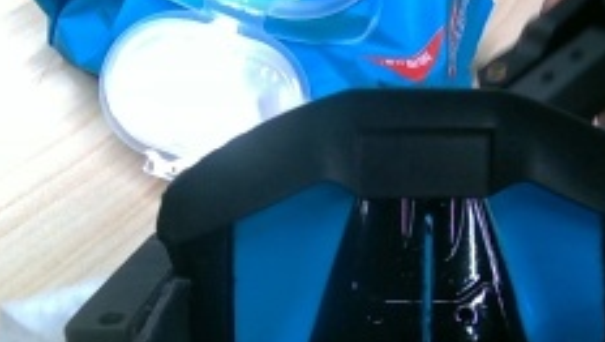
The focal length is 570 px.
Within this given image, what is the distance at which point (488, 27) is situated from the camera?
356 millimetres

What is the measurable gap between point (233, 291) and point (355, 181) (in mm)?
27

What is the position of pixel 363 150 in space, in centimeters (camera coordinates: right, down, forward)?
(0.7, -0.2, 6.6)

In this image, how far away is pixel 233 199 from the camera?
0.236 ft

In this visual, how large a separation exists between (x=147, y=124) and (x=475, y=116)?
7.76 inches

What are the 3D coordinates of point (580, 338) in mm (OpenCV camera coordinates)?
(39, 23, 74)

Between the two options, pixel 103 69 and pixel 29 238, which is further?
pixel 103 69

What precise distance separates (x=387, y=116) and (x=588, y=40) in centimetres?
10.5

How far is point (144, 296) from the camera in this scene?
0.253 feet

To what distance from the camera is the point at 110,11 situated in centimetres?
26.6

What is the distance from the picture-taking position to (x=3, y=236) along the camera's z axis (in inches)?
8.88

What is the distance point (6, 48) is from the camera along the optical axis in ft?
0.960

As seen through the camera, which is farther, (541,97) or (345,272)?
(541,97)

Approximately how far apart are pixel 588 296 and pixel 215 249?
0.052 meters

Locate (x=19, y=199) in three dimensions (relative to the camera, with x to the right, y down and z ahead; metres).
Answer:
(-0.113, 0.012, 0.237)

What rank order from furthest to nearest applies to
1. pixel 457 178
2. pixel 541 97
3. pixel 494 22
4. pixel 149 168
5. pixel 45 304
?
pixel 494 22 > pixel 149 168 > pixel 45 304 > pixel 541 97 > pixel 457 178

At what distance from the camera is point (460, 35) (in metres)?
0.277

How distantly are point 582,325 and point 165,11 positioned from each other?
0.717 ft

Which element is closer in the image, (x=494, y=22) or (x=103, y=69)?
(x=103, y=69)

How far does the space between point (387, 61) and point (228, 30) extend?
2.70 inches

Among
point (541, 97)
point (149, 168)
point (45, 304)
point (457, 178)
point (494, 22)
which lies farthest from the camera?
point (494, 22)

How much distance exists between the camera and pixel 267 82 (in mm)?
244

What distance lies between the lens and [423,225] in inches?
2.89
